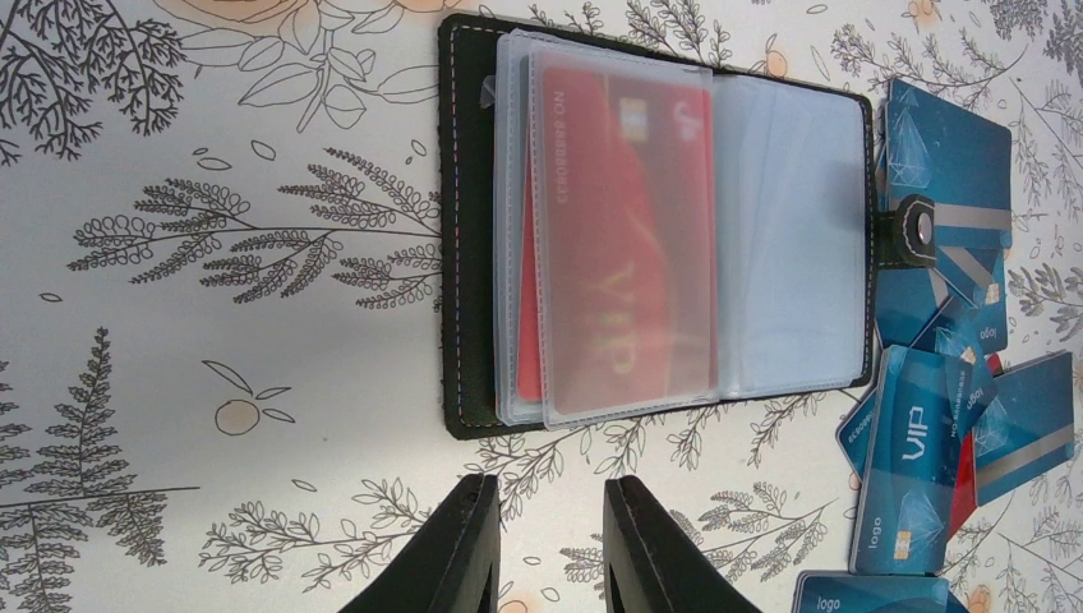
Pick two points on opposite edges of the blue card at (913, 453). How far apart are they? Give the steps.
Actual span ≈ 8.6 cm
Endpoints: (894, 573), (929, 354)
Span in the image = √((929 − 894)² + (573 − 354)²) = 222 px
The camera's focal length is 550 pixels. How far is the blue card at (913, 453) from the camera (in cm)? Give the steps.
Distance = focal length × actual span ÷ span in the image = 550 × 8.6 ÷ 222 = 21.3 cm
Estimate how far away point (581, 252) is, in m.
0.140
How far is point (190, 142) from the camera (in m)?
0.115
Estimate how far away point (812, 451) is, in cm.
19.6
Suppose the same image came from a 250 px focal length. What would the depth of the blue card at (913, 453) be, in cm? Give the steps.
Distance = focal length × actual span ÷ span in the image = 250 × 8.6 ÷ 222 = 9.7 cm
